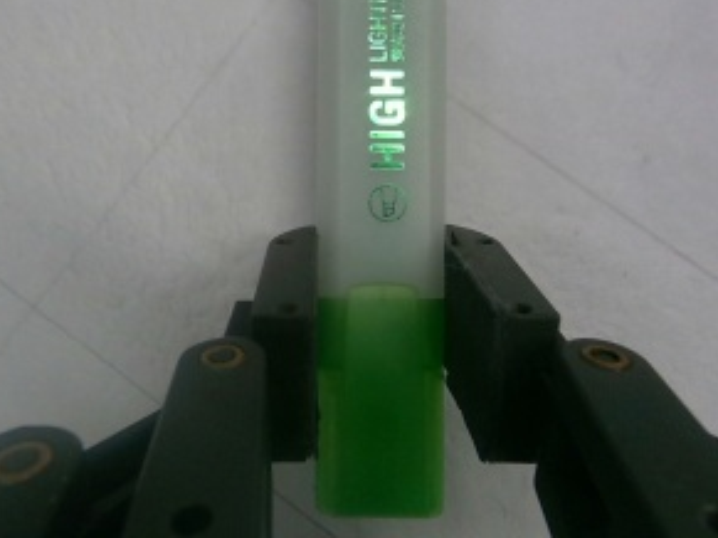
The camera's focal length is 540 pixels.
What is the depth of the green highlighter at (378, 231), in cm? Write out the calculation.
True span ≈ 2.1 cm
Edges: (316, 231), (442, 232)
Span in the image = √((442 − 316)² + (232 − 231)²) = 126 px
Depth = focal length × true span / span in the image = 540 × 2.1 / 126 = 9.0 cm
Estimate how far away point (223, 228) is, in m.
0.121
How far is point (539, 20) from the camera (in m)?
0.127
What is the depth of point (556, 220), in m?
0.123
